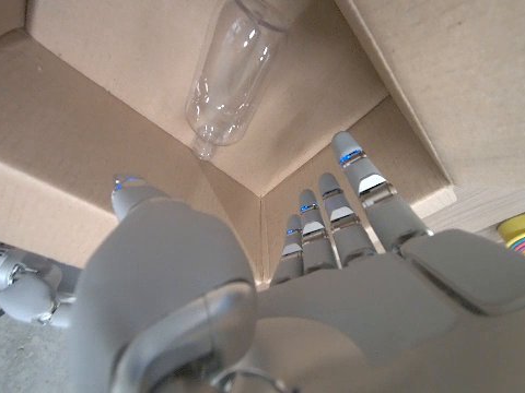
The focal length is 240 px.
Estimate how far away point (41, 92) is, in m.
0.206
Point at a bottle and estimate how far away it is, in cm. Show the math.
Pixel: (230, 67)
Edge pixels: (203, 67), (262, 90)
Apparent size = sqrt((262 - 203)^2 + (90 - 67)^2) = 63 px
Real size: about 6.2 cm
Distance = focal length * real size / apparent size = 240 * 6.2 / 63 = 23.6 cm
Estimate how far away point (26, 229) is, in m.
0.207
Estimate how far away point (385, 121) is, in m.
0.254
